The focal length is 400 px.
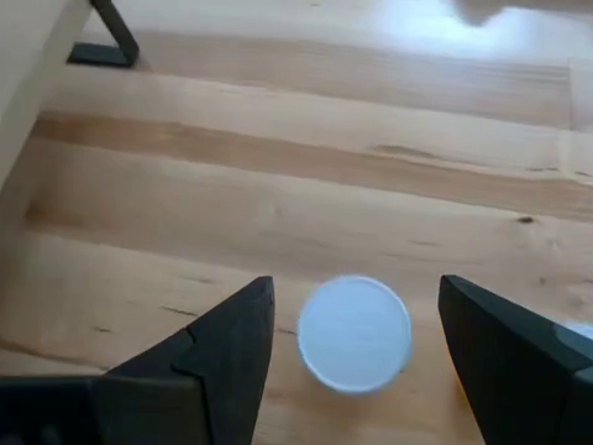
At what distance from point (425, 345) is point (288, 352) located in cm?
4.9

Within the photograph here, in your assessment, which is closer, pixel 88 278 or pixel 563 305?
pixel 563 305

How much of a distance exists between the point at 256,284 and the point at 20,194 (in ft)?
0.45

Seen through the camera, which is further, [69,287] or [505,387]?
[69,287]

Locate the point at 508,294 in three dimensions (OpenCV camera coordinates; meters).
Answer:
(0.078, 0.027, 0.141)

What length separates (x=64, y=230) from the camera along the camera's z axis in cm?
17.1

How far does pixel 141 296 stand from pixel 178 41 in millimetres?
127

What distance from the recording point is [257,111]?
18.3cm

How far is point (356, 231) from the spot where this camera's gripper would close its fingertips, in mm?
51

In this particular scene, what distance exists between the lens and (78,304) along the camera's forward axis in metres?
0.16

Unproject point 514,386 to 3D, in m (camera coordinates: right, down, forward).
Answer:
(0.039, 0.029, 0.069)

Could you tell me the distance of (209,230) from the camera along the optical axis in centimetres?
16.4

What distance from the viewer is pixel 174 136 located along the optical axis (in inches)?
7.17

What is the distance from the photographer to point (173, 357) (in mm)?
64

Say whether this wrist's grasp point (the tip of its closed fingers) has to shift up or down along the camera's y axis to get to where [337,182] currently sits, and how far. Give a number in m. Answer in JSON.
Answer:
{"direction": "up", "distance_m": 0.036}

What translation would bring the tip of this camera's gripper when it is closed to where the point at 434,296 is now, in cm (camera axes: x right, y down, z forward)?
(3.3, 0.8, 3.7)

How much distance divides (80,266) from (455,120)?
0.548 feet

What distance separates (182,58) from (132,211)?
81 mm

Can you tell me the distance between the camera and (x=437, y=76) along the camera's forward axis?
0.18 meters

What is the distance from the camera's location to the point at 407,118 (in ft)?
0.57

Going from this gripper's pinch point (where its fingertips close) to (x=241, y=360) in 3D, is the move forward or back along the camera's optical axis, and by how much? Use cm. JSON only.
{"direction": "back", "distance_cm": 3.3}

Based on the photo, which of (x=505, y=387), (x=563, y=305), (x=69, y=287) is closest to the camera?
(x=505, y=387)

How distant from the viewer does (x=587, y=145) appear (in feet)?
0.52

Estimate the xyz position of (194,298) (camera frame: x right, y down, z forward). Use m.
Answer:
(-0.038, 0.029, 0.154)

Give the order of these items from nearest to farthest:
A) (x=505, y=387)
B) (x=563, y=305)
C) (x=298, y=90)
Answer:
(x=505, y=387)
(x=563, y=305)
(x=298, y=90)

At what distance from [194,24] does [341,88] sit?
0.09m

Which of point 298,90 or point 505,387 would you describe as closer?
point 505,387
